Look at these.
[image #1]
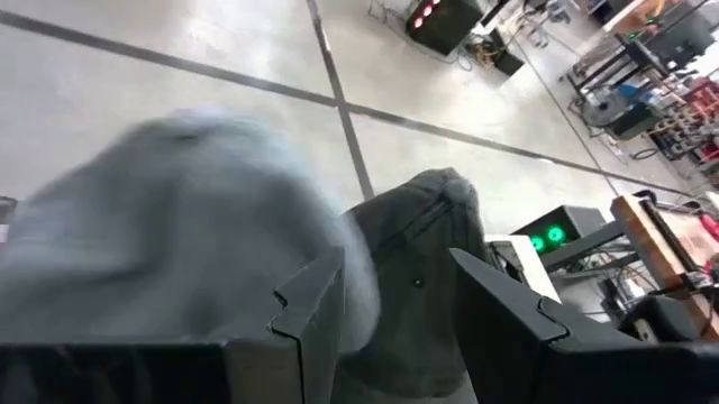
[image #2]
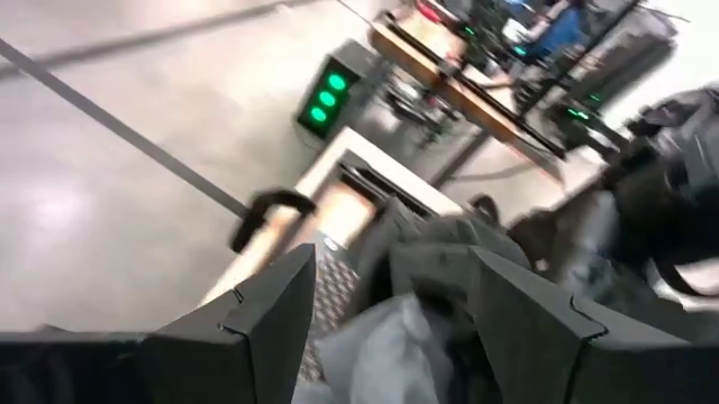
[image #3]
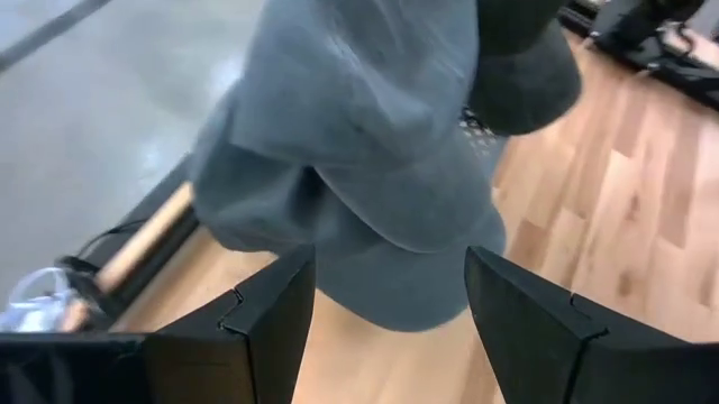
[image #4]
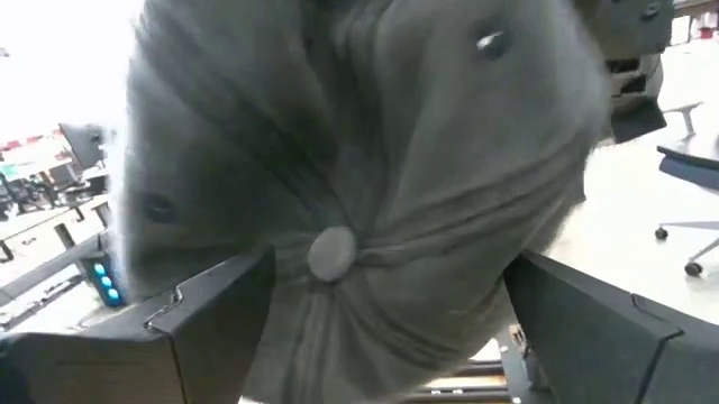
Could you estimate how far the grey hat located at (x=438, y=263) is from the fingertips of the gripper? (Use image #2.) That's about 0.108 m.
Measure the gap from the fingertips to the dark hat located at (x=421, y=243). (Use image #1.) 0.142 m.
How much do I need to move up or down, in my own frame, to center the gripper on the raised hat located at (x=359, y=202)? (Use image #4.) Around 0.021 m up, I think.
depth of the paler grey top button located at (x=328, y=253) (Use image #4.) Looks like 0.104 m.
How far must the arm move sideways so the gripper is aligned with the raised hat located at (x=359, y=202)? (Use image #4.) Should be 0.011 m left.
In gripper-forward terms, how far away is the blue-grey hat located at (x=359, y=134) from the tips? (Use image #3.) I'd say 0.099 m.
